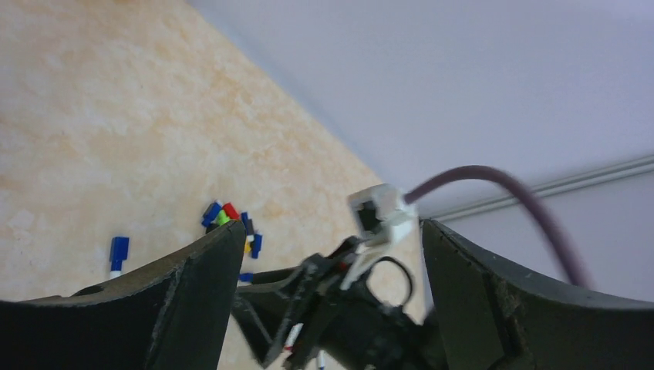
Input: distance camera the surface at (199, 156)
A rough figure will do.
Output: From where the picture was taken, the surface at (199, 156) is about 44 centimetres away.
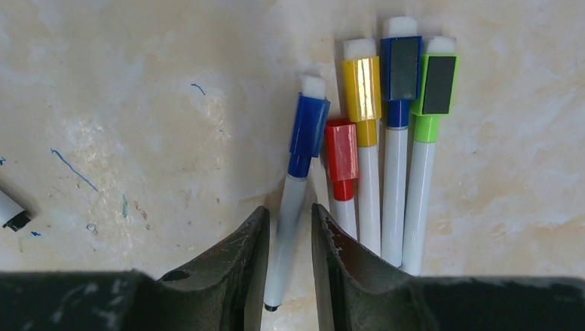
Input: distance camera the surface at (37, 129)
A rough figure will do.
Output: From where the picture was taken, the surface at (37, 129) is about 14 centimetres away.
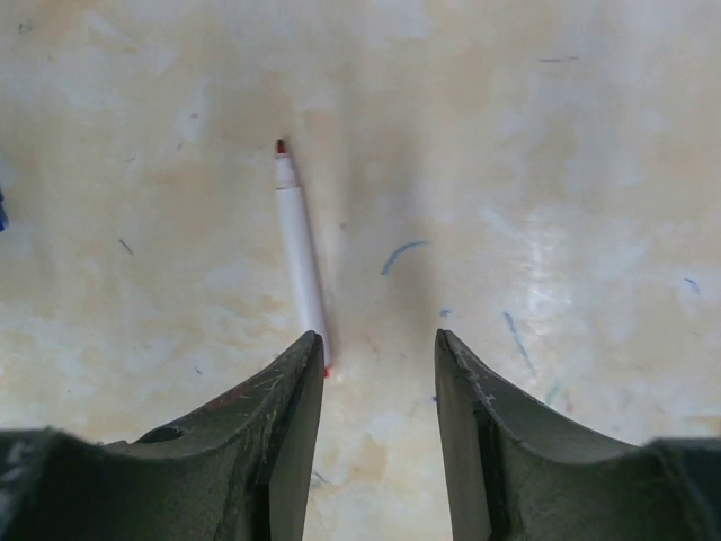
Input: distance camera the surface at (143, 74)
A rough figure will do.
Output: From where the picture was taken, the surface at (143, 74) is about 18 centimetres away.
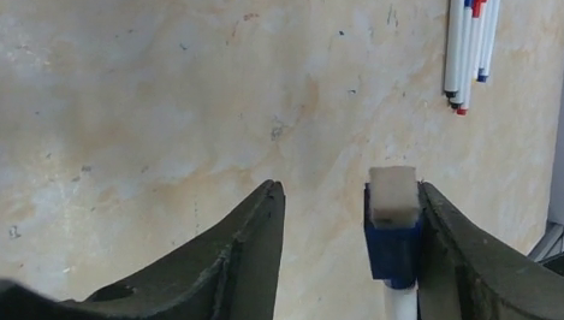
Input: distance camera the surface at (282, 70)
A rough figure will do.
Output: From where the picture was taken, the surface at (282, 70) is about 24 centimetres away.
